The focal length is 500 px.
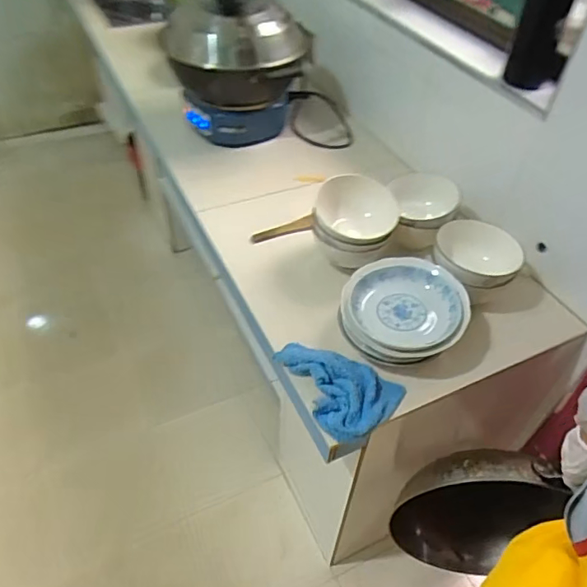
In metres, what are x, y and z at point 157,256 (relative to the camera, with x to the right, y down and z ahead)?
(-0.525, -0.140, 1.947)

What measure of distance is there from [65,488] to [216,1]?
4.145 ft

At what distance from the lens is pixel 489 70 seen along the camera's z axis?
39.59 inches

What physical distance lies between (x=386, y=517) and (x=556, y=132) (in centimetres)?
98.5

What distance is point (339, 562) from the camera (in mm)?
1233

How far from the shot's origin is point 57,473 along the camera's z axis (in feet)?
4.461

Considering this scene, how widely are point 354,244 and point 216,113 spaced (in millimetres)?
562

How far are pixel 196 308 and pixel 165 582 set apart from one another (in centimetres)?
95.3

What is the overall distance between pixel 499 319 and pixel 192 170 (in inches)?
29.43

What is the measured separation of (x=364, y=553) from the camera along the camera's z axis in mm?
1251

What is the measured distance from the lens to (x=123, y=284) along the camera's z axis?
1871mm

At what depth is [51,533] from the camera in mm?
1240

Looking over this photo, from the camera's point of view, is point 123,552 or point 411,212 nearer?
point 411,212

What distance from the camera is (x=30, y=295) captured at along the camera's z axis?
1971 millimetres

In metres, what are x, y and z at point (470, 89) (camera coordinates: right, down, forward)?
(0.389, -0.446, 1.108)

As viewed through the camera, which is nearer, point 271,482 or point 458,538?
point 458,538

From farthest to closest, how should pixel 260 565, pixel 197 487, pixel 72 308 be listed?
pixel 72 308 > pixel 197 487 > pixel 260 565

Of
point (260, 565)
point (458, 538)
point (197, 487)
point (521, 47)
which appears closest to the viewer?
point (458, 538)

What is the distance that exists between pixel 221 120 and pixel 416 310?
0.707 metres

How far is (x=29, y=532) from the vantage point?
4.071 feet

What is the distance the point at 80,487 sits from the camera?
1334 millimetres

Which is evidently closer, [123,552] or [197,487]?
[123,552]

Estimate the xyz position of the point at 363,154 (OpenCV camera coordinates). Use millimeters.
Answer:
(187, -368, 1343)
